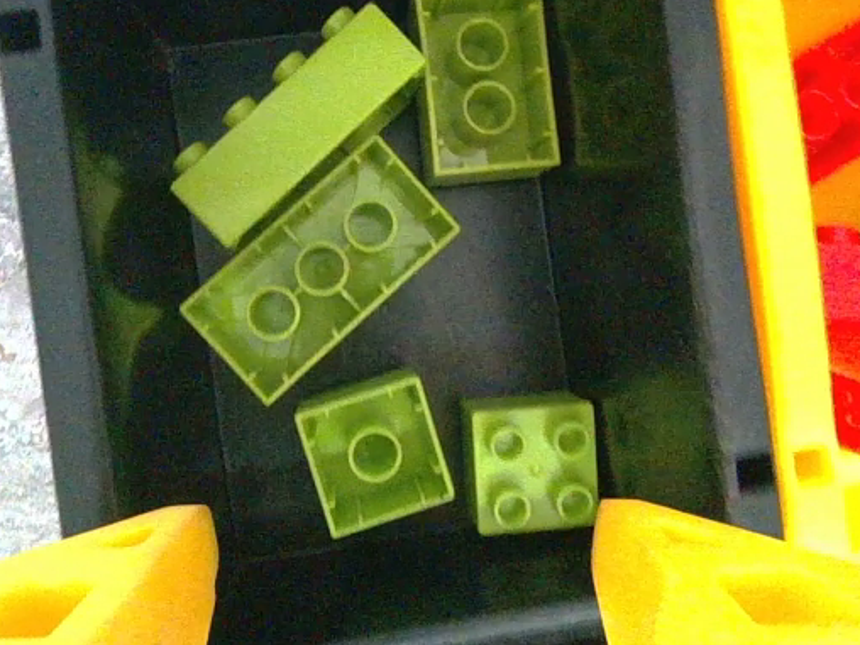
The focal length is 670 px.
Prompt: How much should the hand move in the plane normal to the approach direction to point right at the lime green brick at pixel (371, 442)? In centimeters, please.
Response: 0.7cm to the left and 3.5cm down

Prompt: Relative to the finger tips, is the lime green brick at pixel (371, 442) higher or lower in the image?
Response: higher

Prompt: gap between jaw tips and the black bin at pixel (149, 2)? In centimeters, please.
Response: 12.8cm

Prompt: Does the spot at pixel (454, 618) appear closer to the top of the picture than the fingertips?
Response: no

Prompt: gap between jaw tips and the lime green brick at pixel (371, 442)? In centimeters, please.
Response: 7.4cm

